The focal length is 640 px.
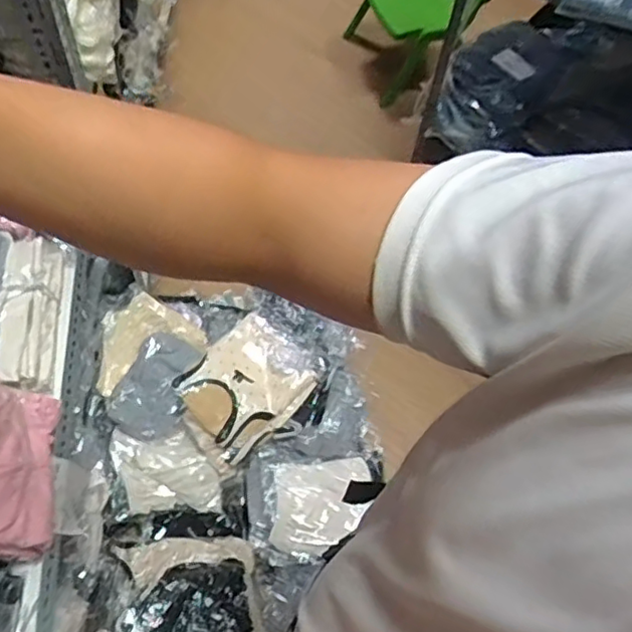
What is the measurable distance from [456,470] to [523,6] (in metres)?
1.698

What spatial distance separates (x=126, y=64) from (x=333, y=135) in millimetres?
632

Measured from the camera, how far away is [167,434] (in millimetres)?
1303

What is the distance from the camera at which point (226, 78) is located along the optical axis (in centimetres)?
201.7

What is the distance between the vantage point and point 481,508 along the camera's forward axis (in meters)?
0.291

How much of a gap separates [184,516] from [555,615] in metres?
1.154

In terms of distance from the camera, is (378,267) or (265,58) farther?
(265,58)

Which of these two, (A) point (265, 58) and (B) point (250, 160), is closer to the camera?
(B) point (250, 160)

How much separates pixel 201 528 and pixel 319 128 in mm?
1185

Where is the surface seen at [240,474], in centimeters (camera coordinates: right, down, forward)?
(-16.4, 34.4, 134.7)

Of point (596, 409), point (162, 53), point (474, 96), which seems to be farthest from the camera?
point (162, 53)

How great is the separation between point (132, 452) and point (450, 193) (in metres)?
1.112

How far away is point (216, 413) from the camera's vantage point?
4.224 feet

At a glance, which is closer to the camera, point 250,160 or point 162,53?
point 250,160

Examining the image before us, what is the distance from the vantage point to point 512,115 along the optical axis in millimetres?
1430

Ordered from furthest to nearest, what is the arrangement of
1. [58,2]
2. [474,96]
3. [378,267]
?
[474,96], [58,2], [378,267]

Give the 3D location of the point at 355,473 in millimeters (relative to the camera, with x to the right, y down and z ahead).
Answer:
(81, 334, 1336)

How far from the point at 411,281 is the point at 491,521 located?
116 mm

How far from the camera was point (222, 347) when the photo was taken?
132.6cm

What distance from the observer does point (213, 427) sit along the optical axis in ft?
4.214

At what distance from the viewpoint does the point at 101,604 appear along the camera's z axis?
105.5 centimetres

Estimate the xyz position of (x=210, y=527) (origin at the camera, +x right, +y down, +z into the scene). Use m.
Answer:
(-0.222, 0.443, 1.290)

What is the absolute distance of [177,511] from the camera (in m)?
1.285
